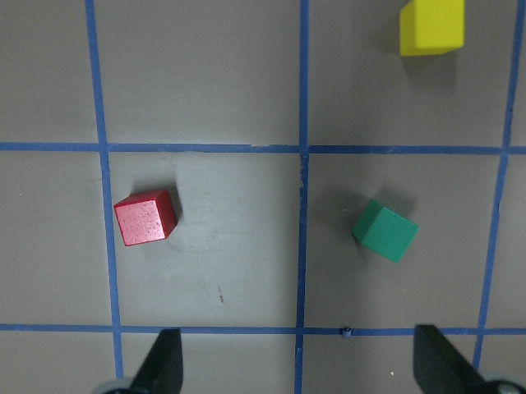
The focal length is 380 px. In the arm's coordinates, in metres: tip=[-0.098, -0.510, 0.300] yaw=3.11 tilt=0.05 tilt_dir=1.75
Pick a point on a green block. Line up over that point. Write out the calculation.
Green block: pixel (386, 233)
Going straight down, the gripper lands at: (274, 203)
Gap right in the picture ≈ 0.122 m
Gap up in the picture ≈ -0.027 m
Picture right, in the arm's axes = (cos(yaw), sin(yaw)) = (cos(3.11), sin(3.11)) = (-1.000, 0.032)
Picture up, in the arm's axes = (-sin(yaw), cos(yaw)) = (-0.032, -1.000)
Move = gap right × picture right + gap up × picture up = 0.122 × (-1.000, 0.032) + (-0.027) × (-0.032, -1.000) = (-0.121, 0.031) m
Goal = tip + move = (-0.098, -0.510) + (-0.121, 0.031) = (-0.219, -0.479) m
Distance to move = √((-0.121)² + 0.031²) = 0.125 m
Lined up before the move (within 0.02 m)? 0.125 ≥ 0.02, so no
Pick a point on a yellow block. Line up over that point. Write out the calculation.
Yellow block: pixel (431, 24)
Going straight down, the gripper lands at: (274, 203)
Gap right in the picture ≈ 0.160 m
Gap up in the picture ≈ 0.190 m
Picture right, in the arm's axes = (cos(yaw), sin(yaw)) = (cos(3.11), sin(3.11)) = (-1.000, 0.032)
Picture up, in the arm's axes = (-sin(yaw), cos(yaw)) = (-0.032, -1.000)
Move = gap right × picture right + gap up × picture up = 0.160 × (-1.000, 0.032) + 0.190 × (-0.032, -1.000) = (-0.166, -0.185) m
Goal = tip + move = (-0.098, -0.510) + (-0.166, -0.185) = (-0.264, -0.695) m
Distance to move = √((-0.166)² + (-0.185)²) = 0.249 m
Lined up before the move (within 0.02 m)? 0.249 ≥ 0.02, so no
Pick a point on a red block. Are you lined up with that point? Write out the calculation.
Red block: pixel (146, 219)
Going straight down, the gripper lands at: (274, 203)
Gap right in the picture ≈ -0.143 m
Gap up in the picture ≈ -0.006 m
Picture right, in the arm's axes = (cos(yaw), sin(yaw)) = (cos(3.11), sin(3.11)) = (-1.000, 0.032)
Picture up, in the arm's axes = (-sin(yaw), cos(yaw)) = (-0.032, -1.000)
Move = gap right × picture right + gap up × picture up = -0.143 × (-1.000, 0.032) + (-0.006) × (-0.032, -1.000) = (0.143, 0.001) m
Goal = tip + move = (-0.098, -0.510) + (0.143, 0.001) = (0.045, -0.509) m
Distance to move = √(0.143² + 0.001²) = 0.143 m
Lined up (within 0.02 m)? 0.143 ≥ 0.02, so no
